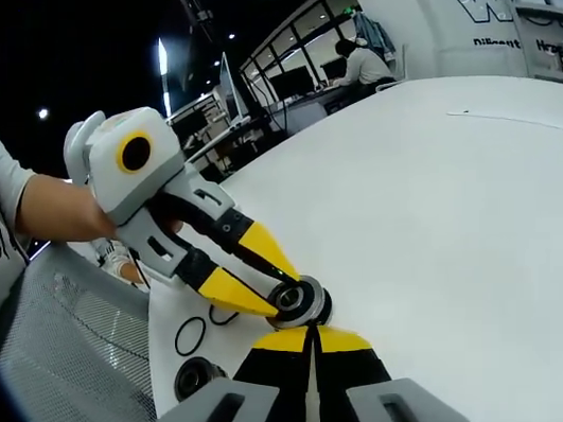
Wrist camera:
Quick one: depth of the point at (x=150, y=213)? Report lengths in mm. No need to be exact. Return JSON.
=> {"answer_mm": 149}
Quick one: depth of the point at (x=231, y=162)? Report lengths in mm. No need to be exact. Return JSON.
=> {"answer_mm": 3439}
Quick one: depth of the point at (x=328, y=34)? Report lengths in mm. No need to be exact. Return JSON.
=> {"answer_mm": 2748}
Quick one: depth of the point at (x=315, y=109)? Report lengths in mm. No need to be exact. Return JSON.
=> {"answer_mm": 1990}
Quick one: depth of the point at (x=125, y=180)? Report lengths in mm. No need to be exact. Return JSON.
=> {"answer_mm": 122}
